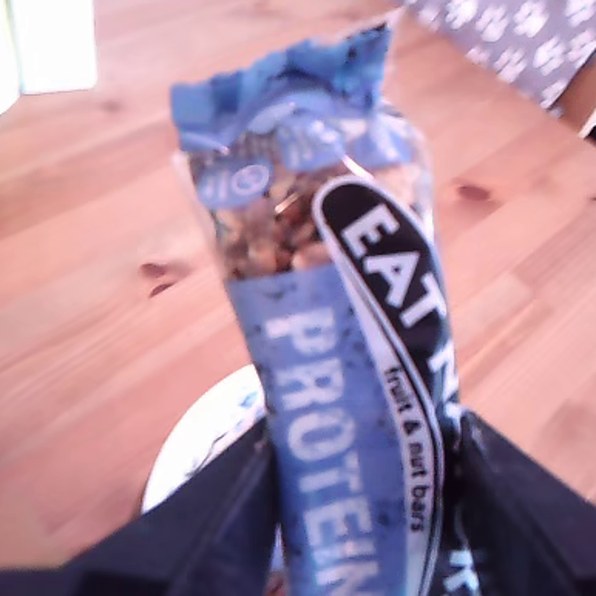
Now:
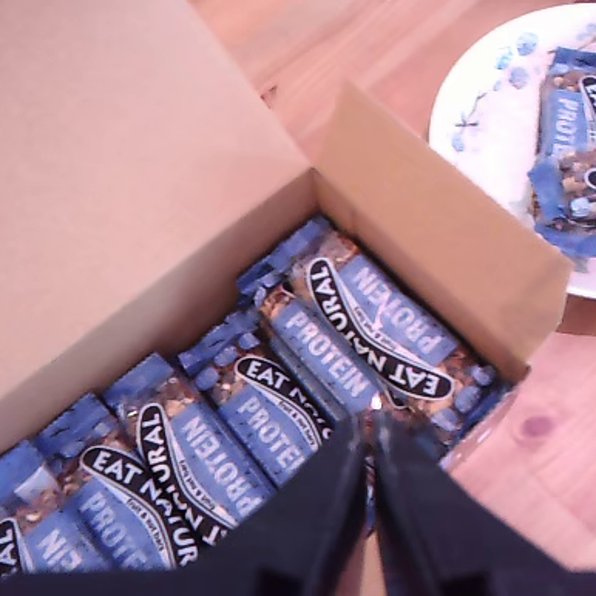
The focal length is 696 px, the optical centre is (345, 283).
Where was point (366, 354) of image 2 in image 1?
out of view
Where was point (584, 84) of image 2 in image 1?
hidden
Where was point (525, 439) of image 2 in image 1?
out of view
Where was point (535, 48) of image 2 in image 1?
hidden
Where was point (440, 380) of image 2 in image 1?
out of view
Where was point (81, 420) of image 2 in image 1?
out of view
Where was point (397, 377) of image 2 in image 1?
out of view
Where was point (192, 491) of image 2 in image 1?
out of view
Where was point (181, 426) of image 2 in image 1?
out of view
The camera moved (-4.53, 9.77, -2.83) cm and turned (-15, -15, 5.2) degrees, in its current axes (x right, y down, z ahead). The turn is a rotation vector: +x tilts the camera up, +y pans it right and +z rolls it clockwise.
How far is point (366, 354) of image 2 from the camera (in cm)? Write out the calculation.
Same point in image 1: out of view, so can't triangulate
Estimated depth ≈ 33.0 cm
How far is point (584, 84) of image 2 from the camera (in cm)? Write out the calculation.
Same point in image 1: hidden, so can't triangulate
Estimated depth ≈ 41.8 cm
